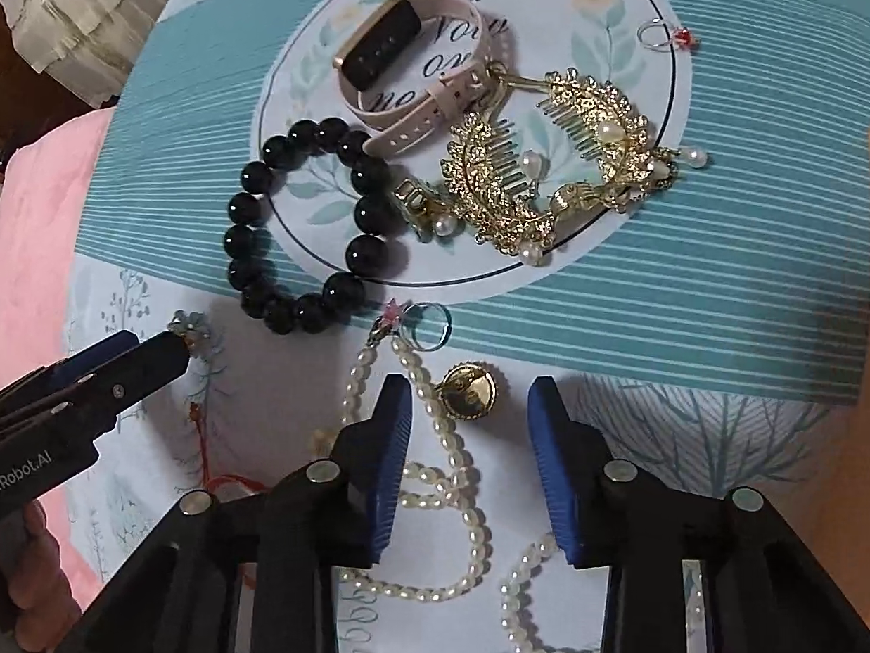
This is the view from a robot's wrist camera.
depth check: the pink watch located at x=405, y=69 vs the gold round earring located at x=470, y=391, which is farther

The pink watch

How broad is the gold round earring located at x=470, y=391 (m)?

Approx. 0.019 metres

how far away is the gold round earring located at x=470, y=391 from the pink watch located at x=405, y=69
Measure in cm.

Approx. 13.7 centimetres

